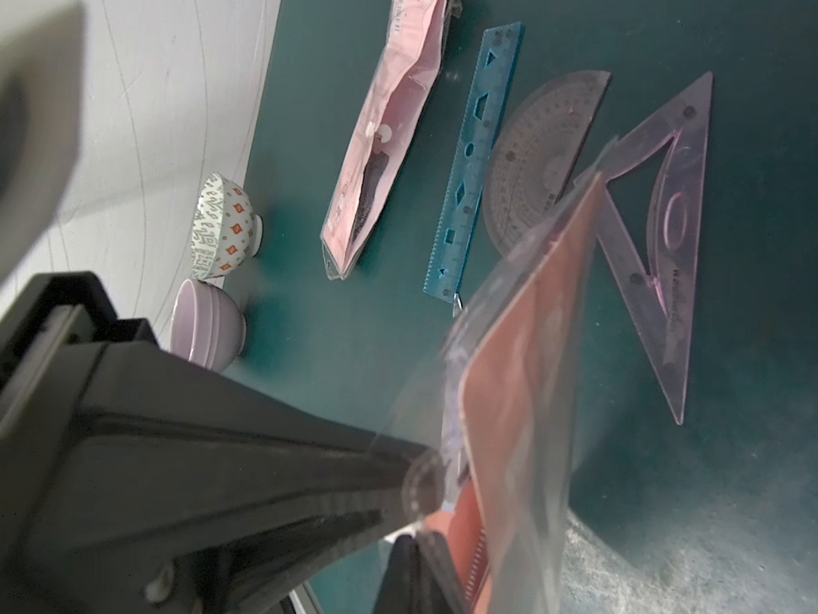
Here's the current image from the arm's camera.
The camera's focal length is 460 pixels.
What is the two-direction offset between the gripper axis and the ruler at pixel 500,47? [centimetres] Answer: Shift 5.5cm right and 9.4cm up.
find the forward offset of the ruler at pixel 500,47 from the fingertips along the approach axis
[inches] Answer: 10.1in along the approach axis.
